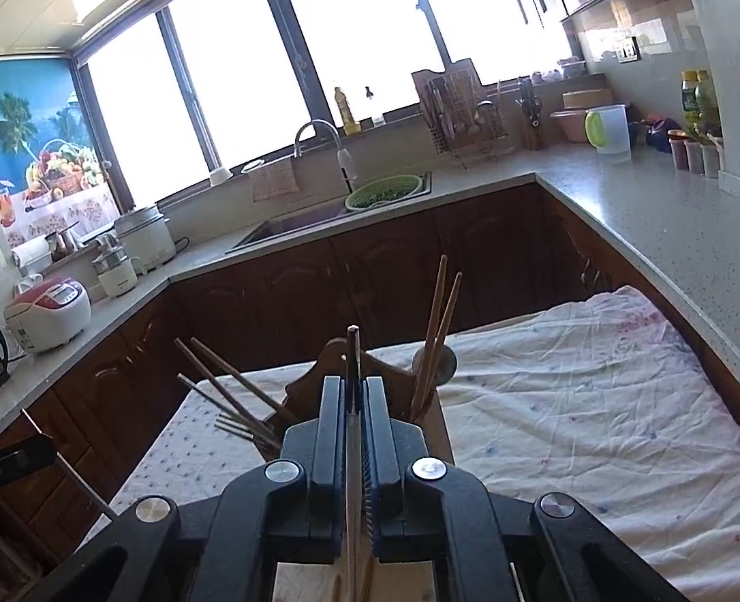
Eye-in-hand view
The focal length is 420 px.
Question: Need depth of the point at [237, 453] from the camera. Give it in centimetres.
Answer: 52.9

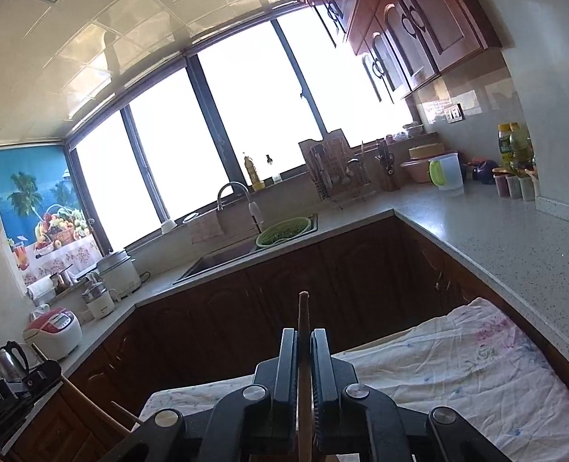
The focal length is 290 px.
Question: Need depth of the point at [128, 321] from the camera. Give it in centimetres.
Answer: 130.5

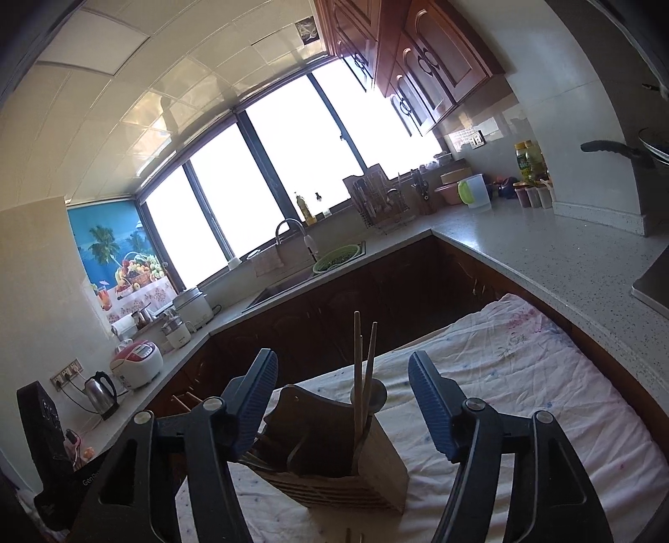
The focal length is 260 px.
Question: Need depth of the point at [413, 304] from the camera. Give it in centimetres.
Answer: 128.1

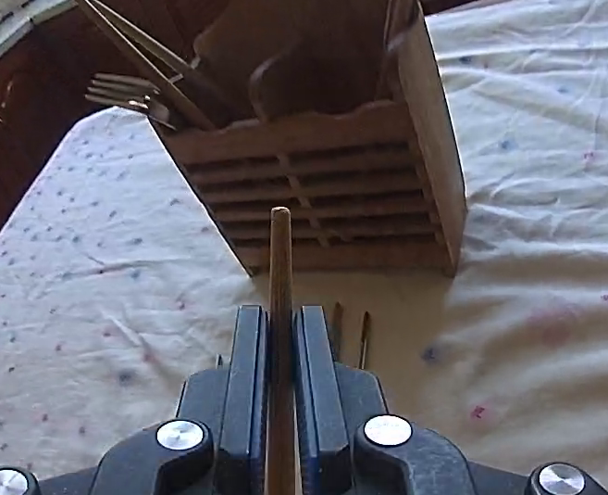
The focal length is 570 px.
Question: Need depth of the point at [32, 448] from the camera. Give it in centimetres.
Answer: 32.7

